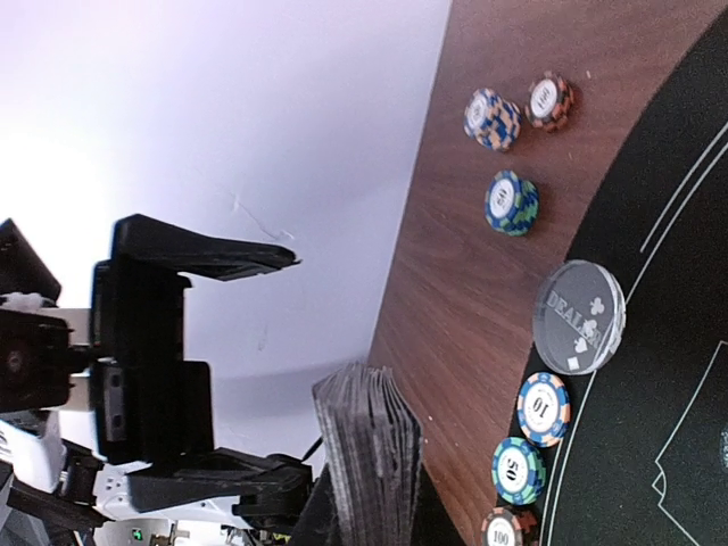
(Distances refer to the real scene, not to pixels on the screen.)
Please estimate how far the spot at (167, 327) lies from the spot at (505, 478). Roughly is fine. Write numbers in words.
two hundred twelve millimetres
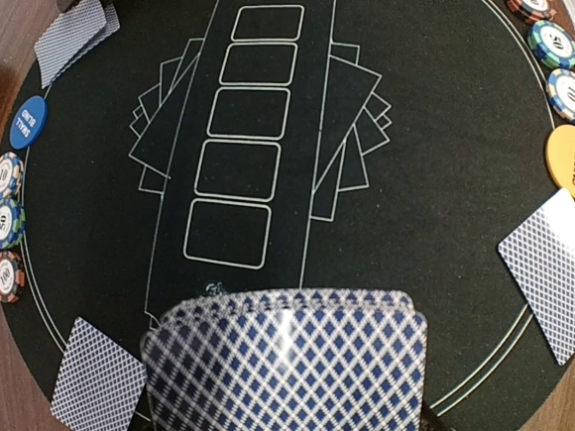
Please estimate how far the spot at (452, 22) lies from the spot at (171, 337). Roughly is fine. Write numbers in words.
two hundred thirty-six millimetres
